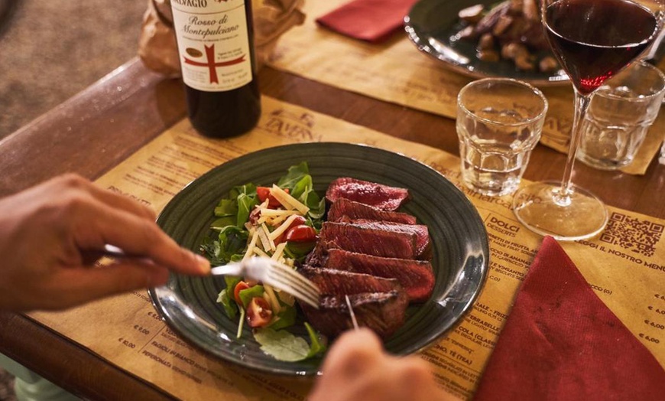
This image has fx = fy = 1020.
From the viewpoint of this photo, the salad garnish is 783 millimetres away.
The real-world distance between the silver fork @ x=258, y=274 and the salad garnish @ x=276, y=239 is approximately 109 millimetres.
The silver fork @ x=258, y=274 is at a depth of 676 millimetres.
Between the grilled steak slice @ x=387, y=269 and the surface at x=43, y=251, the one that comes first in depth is the surface at x=43, y=251.
